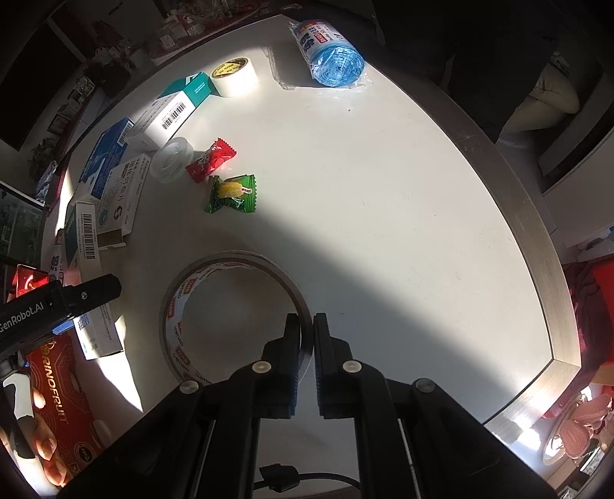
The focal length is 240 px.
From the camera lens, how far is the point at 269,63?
0.23 meters

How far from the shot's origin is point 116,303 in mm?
191

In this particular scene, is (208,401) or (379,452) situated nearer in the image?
(379,452)

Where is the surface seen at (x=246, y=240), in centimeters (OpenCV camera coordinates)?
(-4.3, -1.7, 17.3)

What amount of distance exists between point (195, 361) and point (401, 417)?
0.14 metres

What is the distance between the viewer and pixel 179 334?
145 millimetres

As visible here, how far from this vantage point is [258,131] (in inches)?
7.77

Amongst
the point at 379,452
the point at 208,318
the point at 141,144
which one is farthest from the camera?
the point at 141,144

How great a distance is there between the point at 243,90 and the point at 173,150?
109 mm

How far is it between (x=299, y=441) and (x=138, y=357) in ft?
0.53

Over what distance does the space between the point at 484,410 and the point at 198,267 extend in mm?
204

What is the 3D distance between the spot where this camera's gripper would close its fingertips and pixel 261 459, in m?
0.11

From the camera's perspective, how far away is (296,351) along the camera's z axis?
9.0cm

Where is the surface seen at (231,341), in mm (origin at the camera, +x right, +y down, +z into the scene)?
(-50, 53, 152)

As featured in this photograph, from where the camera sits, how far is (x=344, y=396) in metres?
0.07

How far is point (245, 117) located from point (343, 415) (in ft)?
0.84

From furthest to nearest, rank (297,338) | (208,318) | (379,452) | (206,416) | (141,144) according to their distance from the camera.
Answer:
(141,144), (208,318), (297,338), (206,416), (379,452)

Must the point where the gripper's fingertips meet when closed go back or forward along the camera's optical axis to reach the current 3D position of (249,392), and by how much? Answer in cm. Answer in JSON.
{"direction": "back", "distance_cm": 6.4}

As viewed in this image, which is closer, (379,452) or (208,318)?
(379,452)

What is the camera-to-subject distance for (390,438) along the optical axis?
45 millimetres

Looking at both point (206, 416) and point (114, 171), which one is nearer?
point (206, 416)

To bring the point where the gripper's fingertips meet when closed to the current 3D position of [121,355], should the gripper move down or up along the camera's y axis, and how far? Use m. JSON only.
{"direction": "down", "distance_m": 0.057}

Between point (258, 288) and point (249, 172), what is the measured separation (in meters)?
0.10

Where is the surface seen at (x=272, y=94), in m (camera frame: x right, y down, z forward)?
(-0.035, -0.181, 0.208)

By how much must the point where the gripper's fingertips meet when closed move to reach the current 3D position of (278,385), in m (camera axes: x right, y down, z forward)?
(-0.010, 0.005, -0.056)

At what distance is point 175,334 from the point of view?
13.9 centimetres

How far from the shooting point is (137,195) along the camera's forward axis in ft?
0.70
